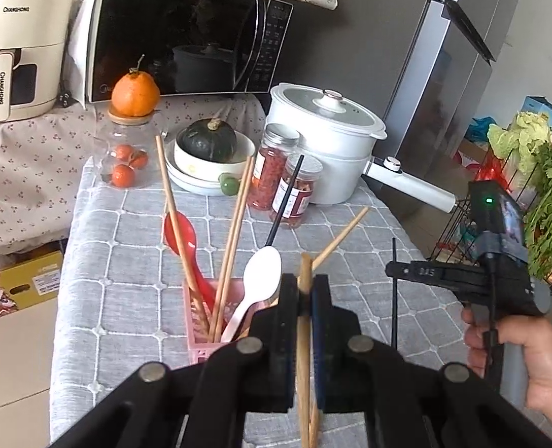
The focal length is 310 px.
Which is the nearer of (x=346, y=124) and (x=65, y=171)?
(x=346, y=124)

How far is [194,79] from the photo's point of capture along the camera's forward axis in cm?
59.7

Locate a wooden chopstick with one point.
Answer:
(305, 394)

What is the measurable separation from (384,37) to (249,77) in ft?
1.174

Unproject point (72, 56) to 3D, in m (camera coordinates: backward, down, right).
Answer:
(-0.452, -0.317, -0.412)

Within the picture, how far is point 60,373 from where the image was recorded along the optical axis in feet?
0.805

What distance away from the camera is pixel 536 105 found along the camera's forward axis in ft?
2.859

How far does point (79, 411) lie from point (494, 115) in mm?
3138

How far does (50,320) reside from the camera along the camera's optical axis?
21.92 inches

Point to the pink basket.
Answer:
(211, 338)

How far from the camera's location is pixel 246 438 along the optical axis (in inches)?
9.95

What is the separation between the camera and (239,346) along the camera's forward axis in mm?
74

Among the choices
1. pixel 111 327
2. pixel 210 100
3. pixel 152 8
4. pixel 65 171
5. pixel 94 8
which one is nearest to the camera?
pixel 111 327

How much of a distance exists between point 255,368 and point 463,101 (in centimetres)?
123.2

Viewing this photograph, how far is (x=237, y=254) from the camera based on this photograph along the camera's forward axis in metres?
0.458

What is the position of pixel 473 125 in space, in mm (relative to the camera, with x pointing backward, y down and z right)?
(-2251, -852, 1724)

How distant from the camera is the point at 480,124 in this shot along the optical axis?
220.3 cm

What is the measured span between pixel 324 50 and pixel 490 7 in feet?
1.958

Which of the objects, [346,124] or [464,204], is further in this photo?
[464,204]
